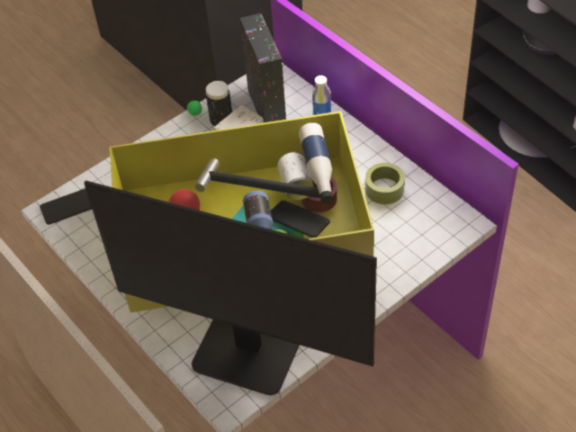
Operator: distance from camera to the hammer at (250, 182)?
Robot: About 8.2 feet.
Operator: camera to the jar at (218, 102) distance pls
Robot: Its depth is about 8.9 feet.
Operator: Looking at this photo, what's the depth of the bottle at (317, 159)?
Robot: 8.0 feet.
